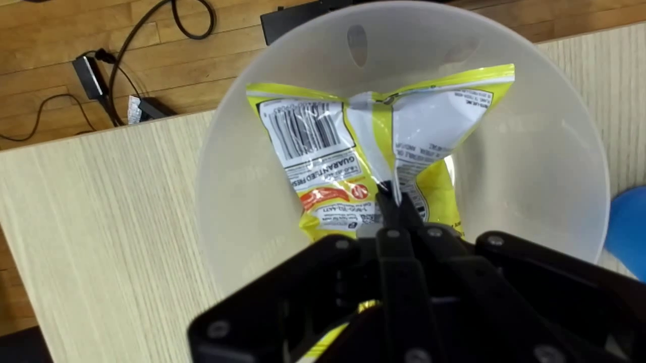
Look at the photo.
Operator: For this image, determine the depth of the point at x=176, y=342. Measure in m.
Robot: 0.080
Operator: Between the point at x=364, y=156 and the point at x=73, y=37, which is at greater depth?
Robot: point at x=73, y=37
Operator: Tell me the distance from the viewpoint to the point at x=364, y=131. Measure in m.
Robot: 0.154
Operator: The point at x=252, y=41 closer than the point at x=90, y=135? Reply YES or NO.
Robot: NO
